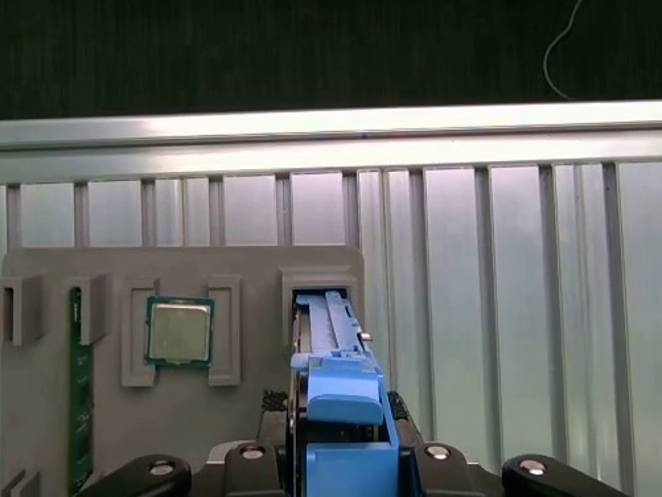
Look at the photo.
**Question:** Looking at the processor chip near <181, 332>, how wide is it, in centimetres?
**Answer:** 3.5 centimetres

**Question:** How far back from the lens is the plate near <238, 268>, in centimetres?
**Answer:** 29.8 centimetres

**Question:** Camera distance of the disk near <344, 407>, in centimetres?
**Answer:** 12.5 centimetres

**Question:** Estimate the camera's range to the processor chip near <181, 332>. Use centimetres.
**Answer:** 28.4 centimetres

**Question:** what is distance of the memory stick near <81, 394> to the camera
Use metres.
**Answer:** 0.280 metres

